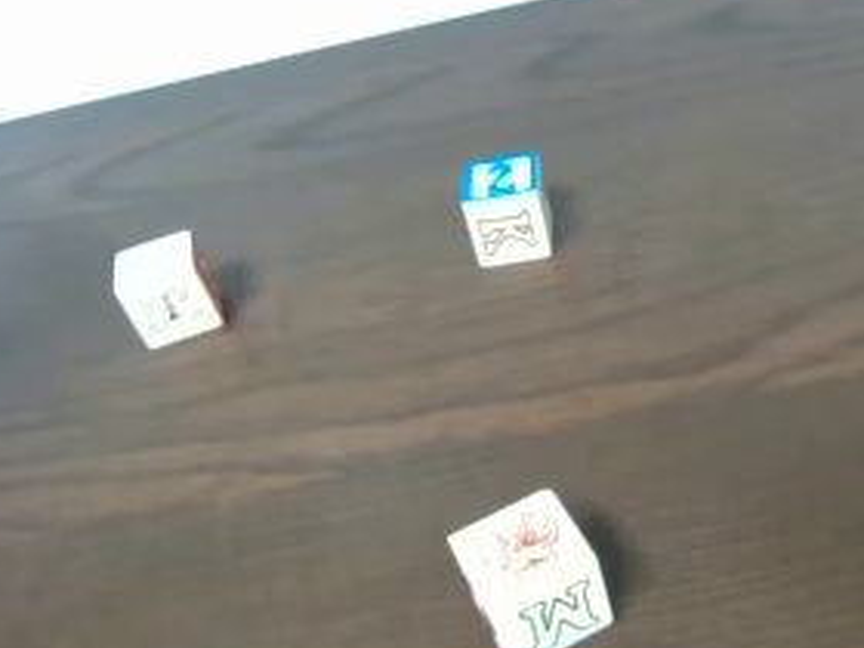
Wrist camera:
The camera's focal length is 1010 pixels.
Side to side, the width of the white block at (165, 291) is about 3 centimeters.
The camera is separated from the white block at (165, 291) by 38 centimeters.
